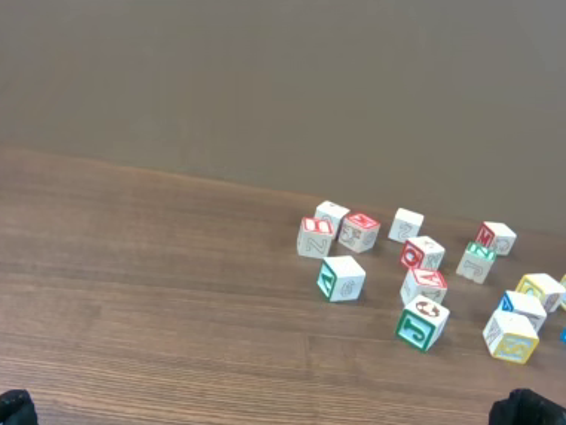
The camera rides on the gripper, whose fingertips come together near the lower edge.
Q: Tell me whether the jaws would still fall short of the ball cube at (342, 274) once pushed 0.4 metres along their axis. Reply YES or NO.
A: NO
Q: How far should the end effector advance along its axis to be level with the red-lettered cube at (358, 228)? Use a full sentence.
A: The red-lettered cube at (358, 228) lies ahead of the gripper tips, along the gripper axis, by 0.389 metres.
Q: The ball cube at (342, 274) left of the gripper? Reply YES or NO.
A: NO
Q: left shift needed to align gripper with the red-lettered cube at (358, 228)? Reply YES or NO.
A: NO
